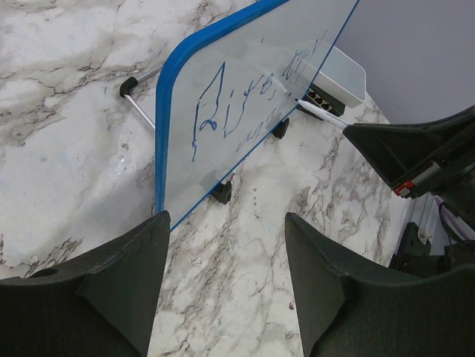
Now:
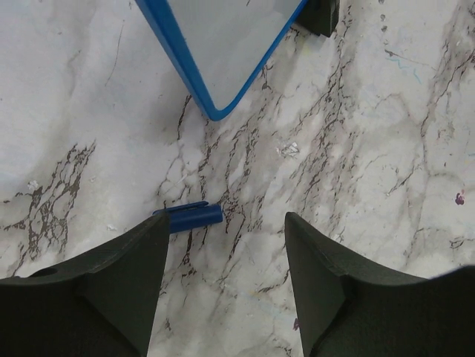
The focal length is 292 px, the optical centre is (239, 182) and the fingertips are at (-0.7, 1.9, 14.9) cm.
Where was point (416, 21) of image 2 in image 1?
[271, 202]
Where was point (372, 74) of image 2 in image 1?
[247, 226]
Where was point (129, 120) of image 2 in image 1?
[107, 229]
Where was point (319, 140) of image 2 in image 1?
[213, 258]
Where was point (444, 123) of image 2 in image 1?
[284, 259]
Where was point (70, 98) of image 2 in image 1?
[76, 211]
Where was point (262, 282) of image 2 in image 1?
[165, 347]
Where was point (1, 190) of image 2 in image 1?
[10, 259]
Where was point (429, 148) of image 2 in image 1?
[275, 272]
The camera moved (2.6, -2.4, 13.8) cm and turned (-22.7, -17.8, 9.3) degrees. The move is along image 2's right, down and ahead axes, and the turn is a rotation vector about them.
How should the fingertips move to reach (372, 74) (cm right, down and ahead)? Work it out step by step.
Match in image 1: (247, 226)
Lens distortion: small, but the shift is too small to rely on once the turn is undone
Depth ≈ 19.6 cm
Right of the camera = (x − centre x) × depth / focal length = (372 − 239) × 19.6 / 292 = 8.9 cm
Down from the camera = (y − centre y) × depth / focal length = (74 − 182) × 19.6 / 292 = -7.2 cm
Offset = (right, down, depth) − fingertips = (8.9, -7.2, 19.6) − (-0.7, 1.9, 14.9) = (9.6, -9.1, 4.7) cm
Would closing now pinch that exact spot? no
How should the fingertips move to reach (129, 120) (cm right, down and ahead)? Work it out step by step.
Match in image 1: (107, 229)
Lens distortion: small
Corrected for the turn = (107, 229) rotated by (22.7, 17.8, -9.3) degrees = (205, 124)
Shift in x = 205 − 129 = 76 px
Pixels from centre = 205 − 239 = -34 px
Depth = (focal length × move right − pixels from centre × move ahead) / shift = (292 × 2.6 − (-34) × 13.8) / 76 = (759.2 − (-469.2)) / 76 = 1228.4 / 76 = 16.2 cm
Right of the camera = (x − centre x) × depth / focal length = (129 − 239) × 16.2 / 292 = -6.1 cm
Down from the camera = (y − centre y) × depth / focal length = (120 − 182) × 16.2 / 292 = -3.4 cm
Offset = (right, down, depth) − fingertips = (-6.1, -3.4, 16.2) − (-0.7, 1.9, 14.9) = (-5.4, -5.3, 1.3) cm
Would closing now pinch that exact spot? no
